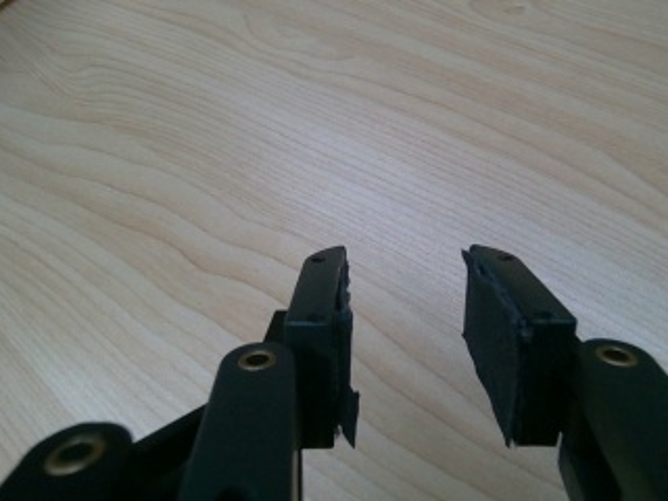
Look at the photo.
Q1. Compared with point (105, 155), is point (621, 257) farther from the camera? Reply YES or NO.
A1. NO

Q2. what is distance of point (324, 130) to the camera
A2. 21.0 centimetres.

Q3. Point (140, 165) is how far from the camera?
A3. Estimated at 22.4 centimetres.

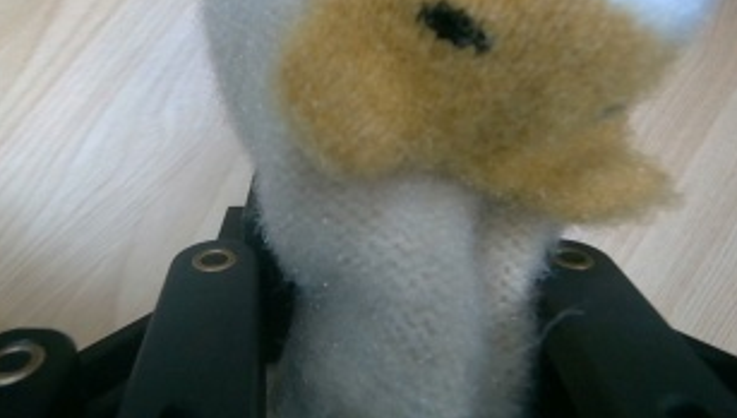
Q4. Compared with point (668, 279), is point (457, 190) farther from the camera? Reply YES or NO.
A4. NO

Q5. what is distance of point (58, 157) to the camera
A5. 21.0 centimetres.

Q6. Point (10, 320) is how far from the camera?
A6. Estimated at 19.7 centimetres.

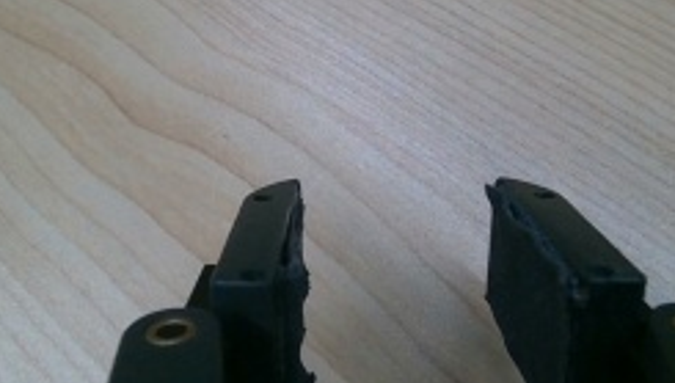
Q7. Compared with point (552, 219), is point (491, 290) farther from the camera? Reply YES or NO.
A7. YES

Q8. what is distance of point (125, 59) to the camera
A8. 15.5 centimetres.

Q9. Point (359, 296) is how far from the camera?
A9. Estimated at 12.1 centimetres.

